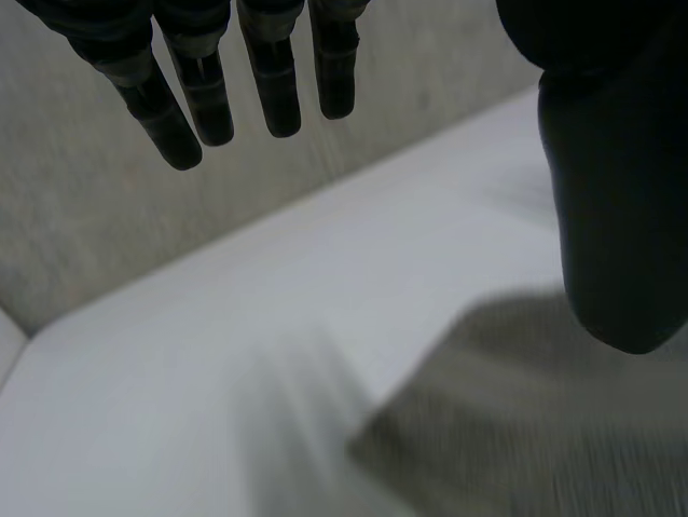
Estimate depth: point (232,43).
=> 64.0 cm.
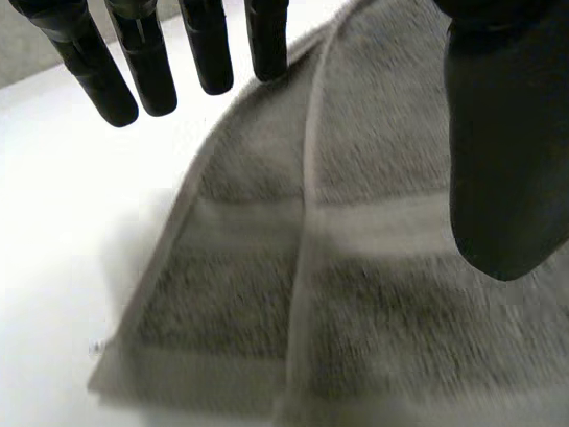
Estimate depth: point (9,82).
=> 60.0 cm.
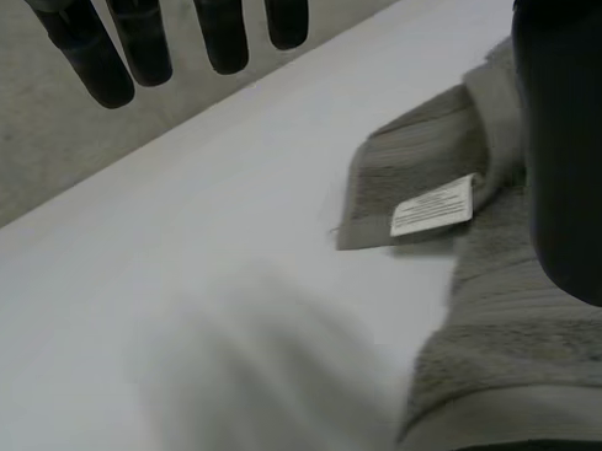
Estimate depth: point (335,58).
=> 75.3 cm.
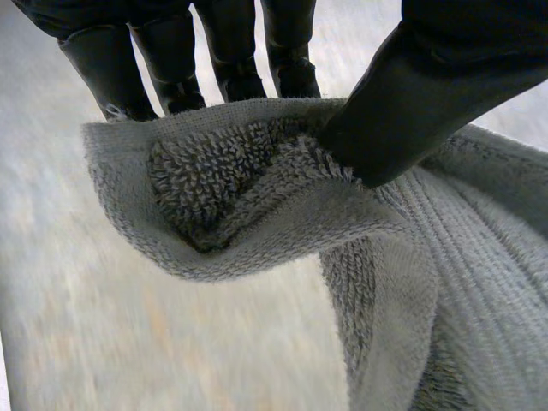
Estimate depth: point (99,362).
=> 52.3 cm.
